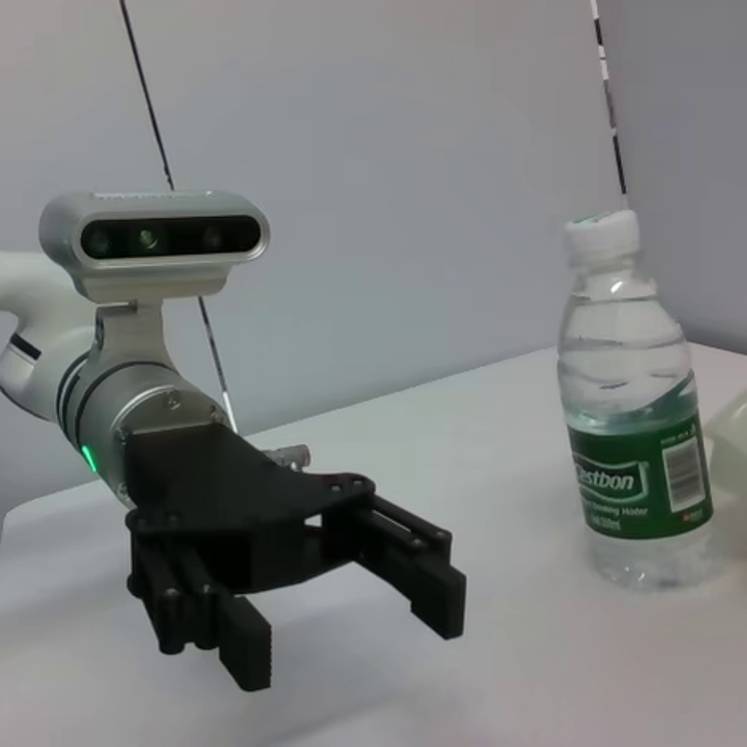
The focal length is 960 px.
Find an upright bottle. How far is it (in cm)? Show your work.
Pixel: (634, 421)
Endpoints: (600, 216), (659, 587)
Apparent size = √((659 - 600)² + (587 - 216)²) = 376 px
True size ≈ 17.9 cm
Distance from the camera = focal length × true size / apparent size = 960 × 17.9 / 376 = 45.7 cm
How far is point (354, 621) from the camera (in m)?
0.507
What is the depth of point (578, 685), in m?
0.412
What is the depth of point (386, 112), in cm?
84.8
